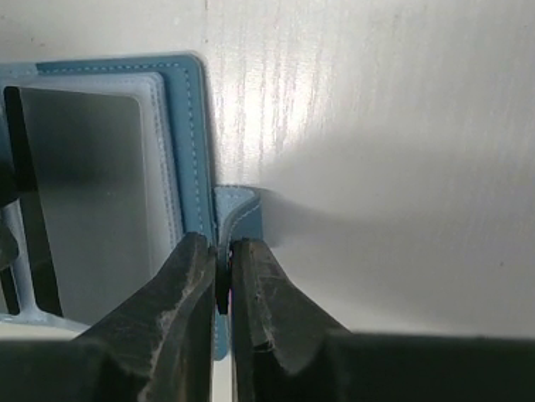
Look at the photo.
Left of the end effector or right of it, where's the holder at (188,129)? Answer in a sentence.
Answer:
The answer is left.
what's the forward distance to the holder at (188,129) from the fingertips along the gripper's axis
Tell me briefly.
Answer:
About 38 mm, forward only.
